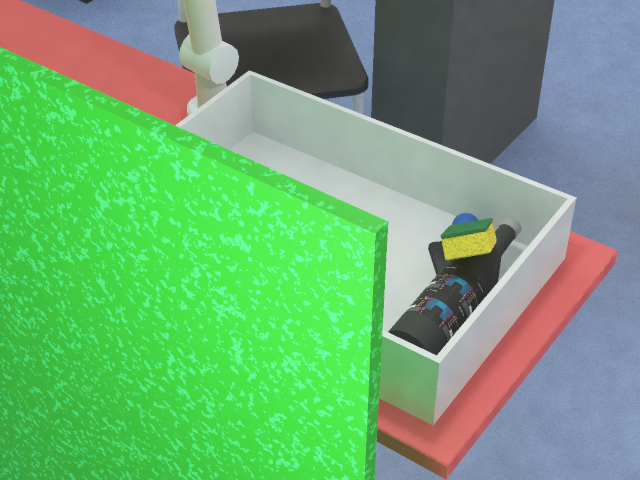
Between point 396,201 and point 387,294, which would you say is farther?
point 396,201

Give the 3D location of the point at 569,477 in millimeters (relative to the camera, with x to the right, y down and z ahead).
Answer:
(538, 512, 2503)

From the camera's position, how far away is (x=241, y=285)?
114.7cm

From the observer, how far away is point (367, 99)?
3.590 metres

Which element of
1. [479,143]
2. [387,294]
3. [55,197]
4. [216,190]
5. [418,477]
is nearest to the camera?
[216,190]

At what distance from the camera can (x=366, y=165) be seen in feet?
6.246

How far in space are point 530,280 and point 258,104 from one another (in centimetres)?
58.9

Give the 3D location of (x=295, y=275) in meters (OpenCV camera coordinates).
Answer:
(-0.023, 0.033, 1.085)

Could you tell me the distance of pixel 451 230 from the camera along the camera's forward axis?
1.616 metres

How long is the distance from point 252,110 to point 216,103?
0.113 meters

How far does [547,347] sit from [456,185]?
303 millimetres

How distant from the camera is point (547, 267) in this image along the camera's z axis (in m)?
1.712

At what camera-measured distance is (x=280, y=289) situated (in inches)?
43.76

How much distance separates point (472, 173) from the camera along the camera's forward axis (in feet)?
5.835

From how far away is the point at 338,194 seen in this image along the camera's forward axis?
1890 mm

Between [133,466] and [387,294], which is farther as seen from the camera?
[387,294]

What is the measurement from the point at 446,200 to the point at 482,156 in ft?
4.767
